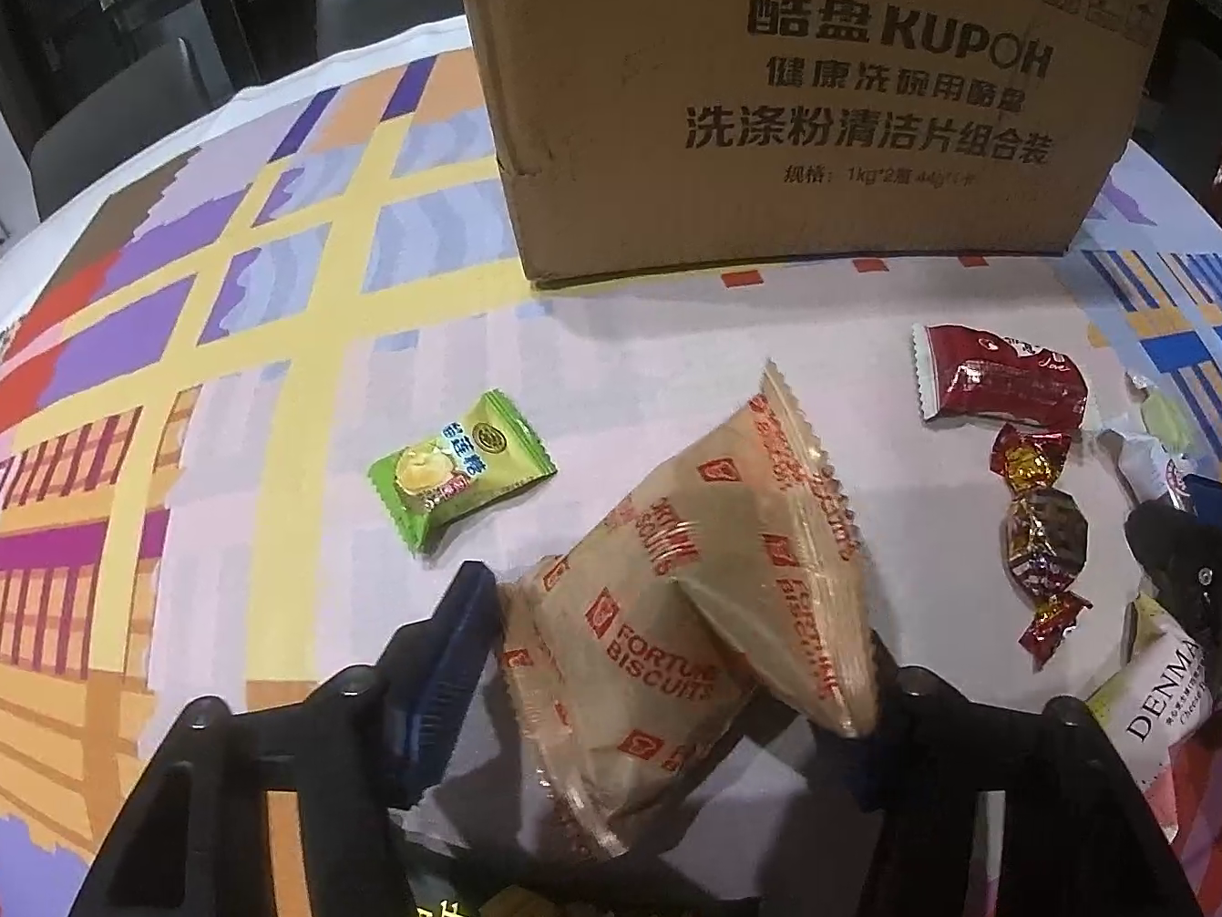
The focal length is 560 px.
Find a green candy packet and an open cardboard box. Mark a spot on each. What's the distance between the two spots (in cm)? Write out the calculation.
Green candy packet: pixel (460, 467), depth: about 13.2 cm
Open cardboard box: pixel (805, 85), depth: about 12.6 cm
Gap in the image plane: about 13.5 cm
Depth gap = 13.2 - 12.6 = 0.6 cm
Straight-line distance = sqrt(gap in the image plane^2 + depth gap^2) = sqrt(13.5^2 + 0.6^2) = 13.5 cm
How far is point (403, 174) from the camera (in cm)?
24.2
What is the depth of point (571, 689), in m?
0.084
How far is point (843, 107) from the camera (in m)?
0.132
